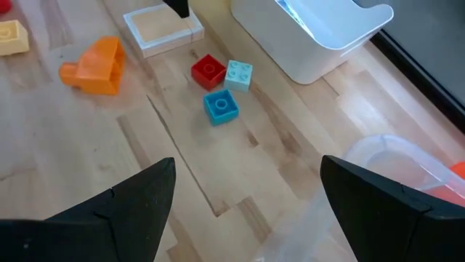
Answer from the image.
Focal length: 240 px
claw alignment to the small yellow brick near (13, 33) (centimetres; count right and up as positive)	-27.3, +6.5
axial distance tip to the blue brick near (221, 108) (centimetres)	16.8
TCP lateral offset to the blue brick near (221, 108) (centimetres; use signs: + is right)	-2.2
